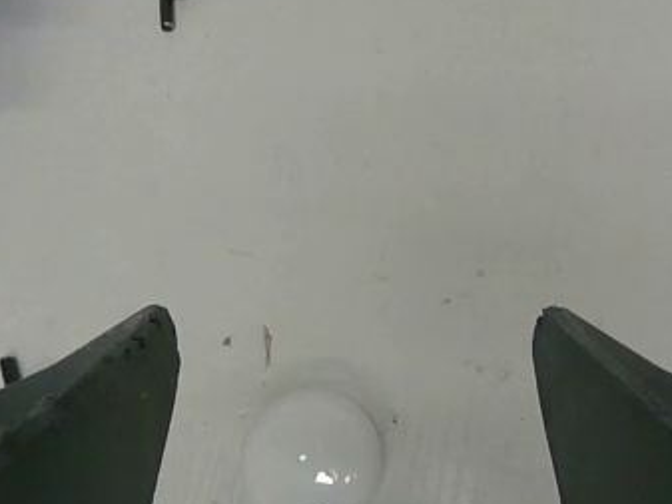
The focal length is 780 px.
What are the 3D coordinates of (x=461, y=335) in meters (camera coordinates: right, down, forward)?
(0.047, 0.031, 0.287)

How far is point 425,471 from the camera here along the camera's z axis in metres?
0.273

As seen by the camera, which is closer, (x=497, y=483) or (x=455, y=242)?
(x=497, y=483)

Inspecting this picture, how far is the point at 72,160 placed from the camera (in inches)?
13.75

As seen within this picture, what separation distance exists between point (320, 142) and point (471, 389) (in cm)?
12.0

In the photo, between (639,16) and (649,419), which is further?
(639,16)

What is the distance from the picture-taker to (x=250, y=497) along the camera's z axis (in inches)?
10.76

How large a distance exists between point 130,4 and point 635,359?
326 millimetres

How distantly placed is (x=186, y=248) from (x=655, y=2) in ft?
0.724

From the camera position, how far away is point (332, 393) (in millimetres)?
282

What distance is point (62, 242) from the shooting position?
0.335 metres

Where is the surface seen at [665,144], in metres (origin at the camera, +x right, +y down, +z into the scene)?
(0.128, -0.042, 0.296)

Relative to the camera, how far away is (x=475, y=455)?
0.272 m

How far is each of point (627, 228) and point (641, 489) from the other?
209 millimetres

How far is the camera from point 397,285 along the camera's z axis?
298 millimetres

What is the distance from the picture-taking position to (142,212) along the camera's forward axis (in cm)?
33.2

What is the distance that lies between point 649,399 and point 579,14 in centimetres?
26.3

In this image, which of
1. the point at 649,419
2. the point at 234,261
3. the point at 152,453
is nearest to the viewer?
the point at 649,419

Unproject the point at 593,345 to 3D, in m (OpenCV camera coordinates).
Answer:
(0.040, 0.015, 0.120)

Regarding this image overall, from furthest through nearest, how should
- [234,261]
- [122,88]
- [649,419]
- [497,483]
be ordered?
[122,88] > [234,261] > [497,483] > [649,419]

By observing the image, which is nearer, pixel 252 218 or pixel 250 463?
pixel 250 463

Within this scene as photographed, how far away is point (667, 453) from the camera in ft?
0.285

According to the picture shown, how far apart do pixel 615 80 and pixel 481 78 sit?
54 millimetres
